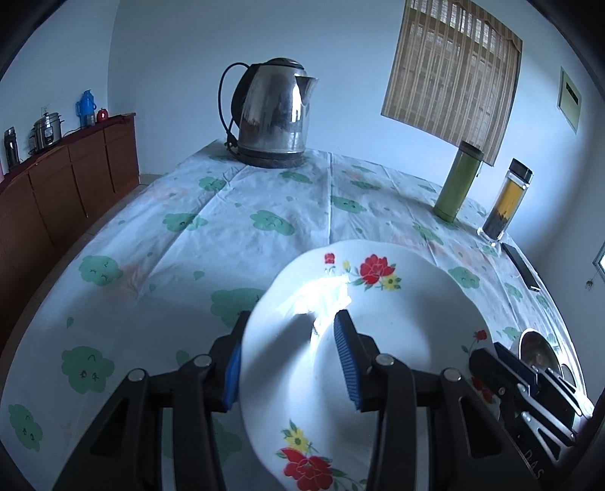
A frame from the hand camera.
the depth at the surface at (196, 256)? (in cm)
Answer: 23.9
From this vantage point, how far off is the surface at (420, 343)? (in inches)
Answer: 5.5
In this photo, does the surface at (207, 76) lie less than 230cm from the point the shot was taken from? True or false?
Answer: true
